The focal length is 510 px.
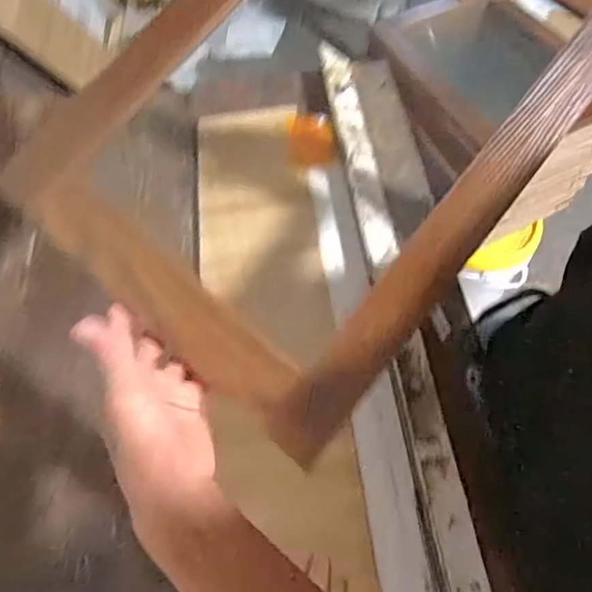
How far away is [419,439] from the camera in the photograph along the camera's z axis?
0.64 metres

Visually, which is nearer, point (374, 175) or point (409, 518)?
point (409, 518)

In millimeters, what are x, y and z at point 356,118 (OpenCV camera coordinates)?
(110, -320, 863)

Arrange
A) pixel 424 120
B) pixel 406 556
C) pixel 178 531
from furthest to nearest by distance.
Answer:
1. pixel 424 120
2. pixel 406 556
3. pixel 178 531

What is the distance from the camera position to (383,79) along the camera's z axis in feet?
3.07

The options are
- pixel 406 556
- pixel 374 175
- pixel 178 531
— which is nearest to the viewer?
pixel 178 531

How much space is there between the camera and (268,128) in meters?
0.86

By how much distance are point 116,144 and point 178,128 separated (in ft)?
0.39

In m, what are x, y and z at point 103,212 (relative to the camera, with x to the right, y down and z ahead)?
(-0.157, -0.073, 0.426)

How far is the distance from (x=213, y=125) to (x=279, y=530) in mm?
620

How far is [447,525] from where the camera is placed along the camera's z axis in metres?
0.60

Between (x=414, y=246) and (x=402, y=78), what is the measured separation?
71.6 cm

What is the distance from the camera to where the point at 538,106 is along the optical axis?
379 mm

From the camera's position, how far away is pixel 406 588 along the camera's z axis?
1.939 feet

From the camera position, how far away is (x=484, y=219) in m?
0.39

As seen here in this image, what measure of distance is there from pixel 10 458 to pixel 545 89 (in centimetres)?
77.7

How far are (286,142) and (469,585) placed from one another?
0.66 m

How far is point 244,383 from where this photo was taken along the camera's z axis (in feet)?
1.31

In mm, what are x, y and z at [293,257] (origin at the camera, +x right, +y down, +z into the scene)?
(0, -61, 725)

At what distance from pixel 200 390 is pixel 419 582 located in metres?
0.36

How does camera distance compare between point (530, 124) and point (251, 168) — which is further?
point (251, 168)

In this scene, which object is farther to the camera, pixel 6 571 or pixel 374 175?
pixel 374 175

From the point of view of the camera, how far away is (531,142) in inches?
14.81
